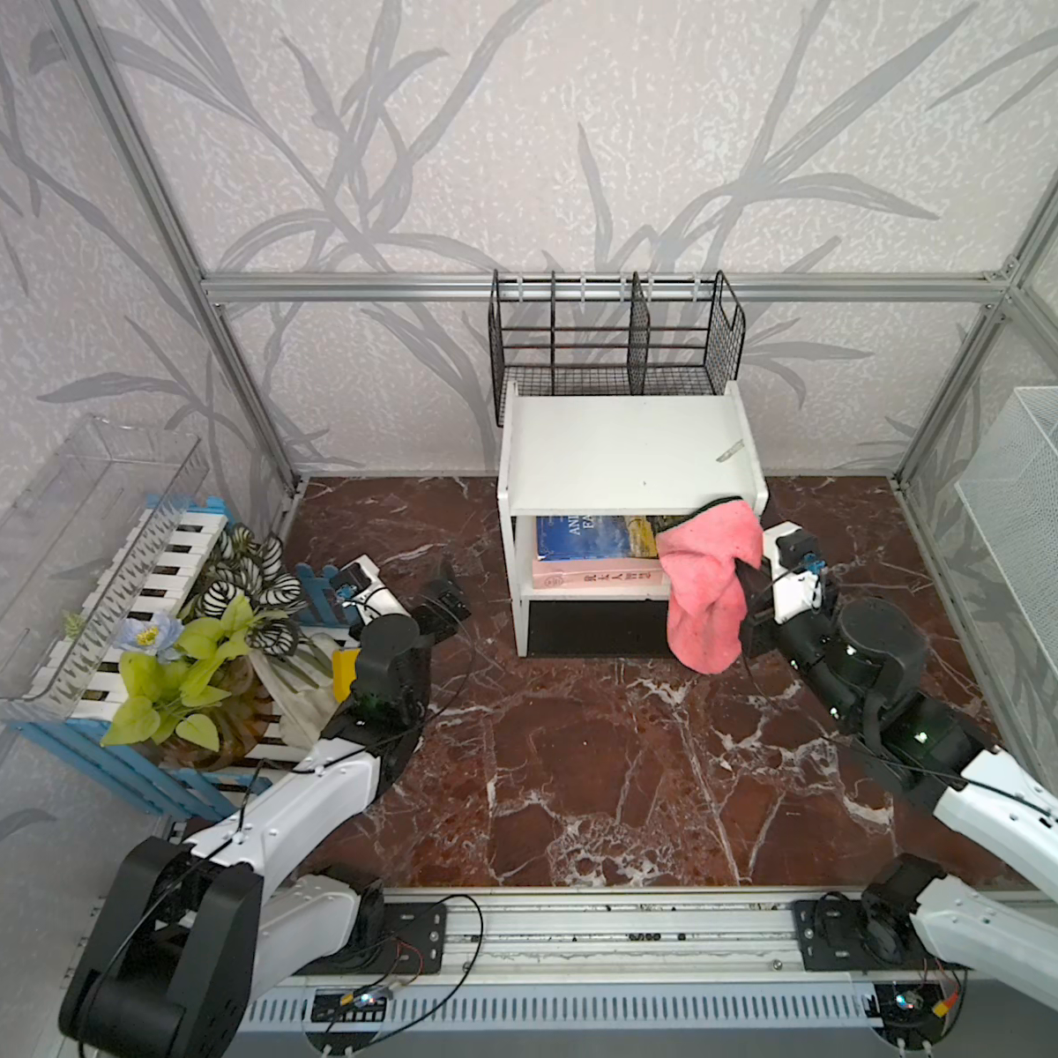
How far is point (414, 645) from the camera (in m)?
0.638
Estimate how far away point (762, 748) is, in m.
0.901
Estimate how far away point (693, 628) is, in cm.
80.9
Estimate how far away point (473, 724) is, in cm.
92.4
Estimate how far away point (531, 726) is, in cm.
92.5
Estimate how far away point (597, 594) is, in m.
0.855
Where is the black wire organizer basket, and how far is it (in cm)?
(684, 330), 104.8 cm
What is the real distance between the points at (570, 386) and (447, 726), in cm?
58.3
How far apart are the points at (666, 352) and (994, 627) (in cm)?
68.9
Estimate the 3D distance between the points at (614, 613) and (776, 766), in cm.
31.4
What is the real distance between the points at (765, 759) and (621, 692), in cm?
21.8
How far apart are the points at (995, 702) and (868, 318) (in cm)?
62.6
